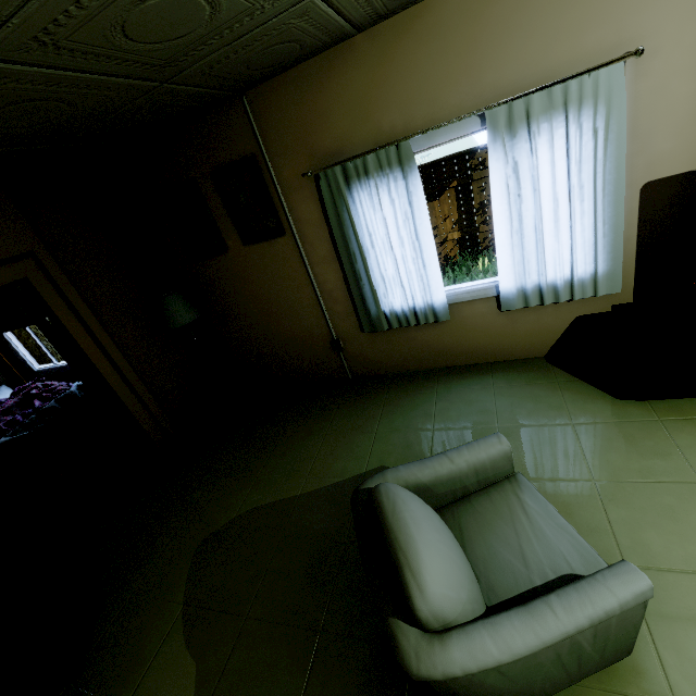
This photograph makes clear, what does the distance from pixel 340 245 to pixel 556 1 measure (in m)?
2.04

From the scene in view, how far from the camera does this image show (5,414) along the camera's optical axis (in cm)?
476

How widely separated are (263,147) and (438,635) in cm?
332

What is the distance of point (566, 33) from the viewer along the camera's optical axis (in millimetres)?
2123

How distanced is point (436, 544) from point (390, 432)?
178 centimetres

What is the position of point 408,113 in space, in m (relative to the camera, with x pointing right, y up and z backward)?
(0.44, 1.72, -2.55)

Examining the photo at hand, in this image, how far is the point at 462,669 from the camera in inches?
40.2

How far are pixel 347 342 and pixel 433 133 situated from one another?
2.04m

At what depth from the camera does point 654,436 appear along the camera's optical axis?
88.0 inches

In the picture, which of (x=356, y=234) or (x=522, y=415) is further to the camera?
(x=356, y=234)

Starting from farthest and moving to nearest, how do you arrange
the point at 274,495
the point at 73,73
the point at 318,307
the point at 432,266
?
1. the point at 318,307
2. the point at 432,266
3. the point at 274,495
4. the point at 73,73

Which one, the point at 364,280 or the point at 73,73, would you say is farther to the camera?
the point at 364,280

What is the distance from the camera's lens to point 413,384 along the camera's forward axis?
3.52 metres

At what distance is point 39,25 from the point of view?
3.91ft

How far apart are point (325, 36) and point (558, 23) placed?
1.42 meters

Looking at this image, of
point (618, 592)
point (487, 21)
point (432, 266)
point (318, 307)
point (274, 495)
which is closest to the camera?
point (618, 592)

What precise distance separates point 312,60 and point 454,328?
2.44 metres

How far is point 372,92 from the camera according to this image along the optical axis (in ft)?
8.33

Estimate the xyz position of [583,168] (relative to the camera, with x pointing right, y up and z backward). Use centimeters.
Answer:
(162, 124, -240)

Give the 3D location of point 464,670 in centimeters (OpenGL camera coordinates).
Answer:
(34, -95, -102)

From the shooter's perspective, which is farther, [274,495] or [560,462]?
[274,495]

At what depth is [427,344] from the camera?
3516 millimetres

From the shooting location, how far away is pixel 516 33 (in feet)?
7.15
